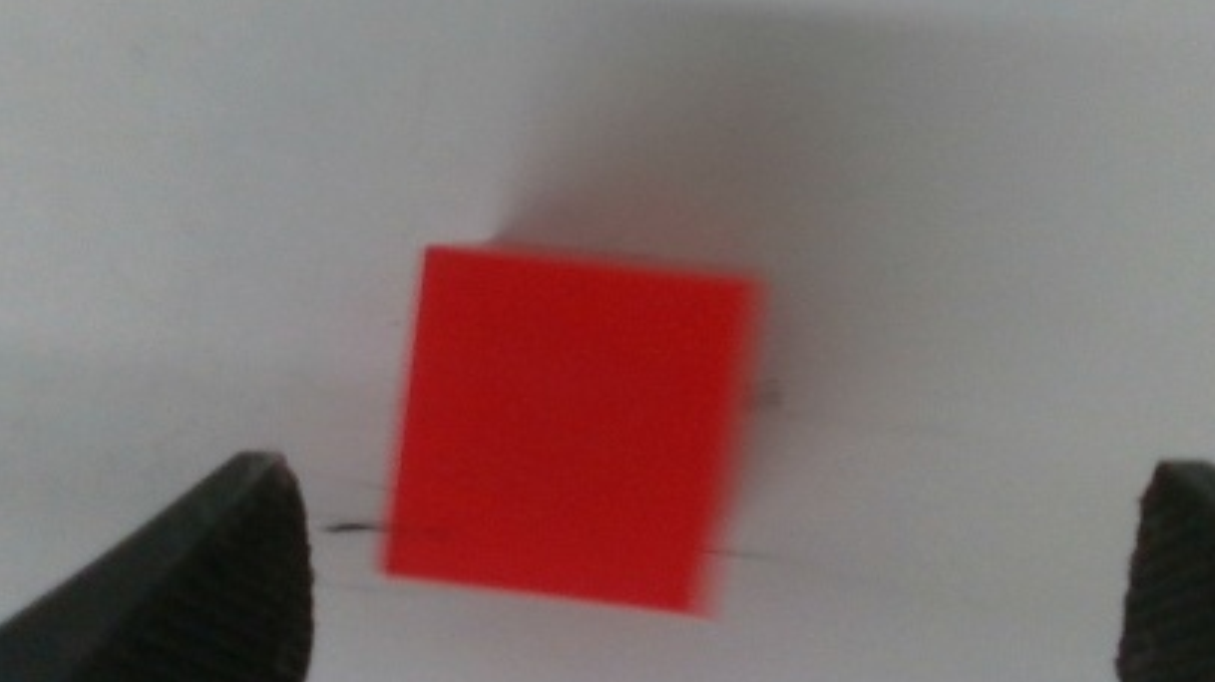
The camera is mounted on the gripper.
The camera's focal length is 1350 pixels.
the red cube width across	4.7 cm
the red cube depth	19.4 cm
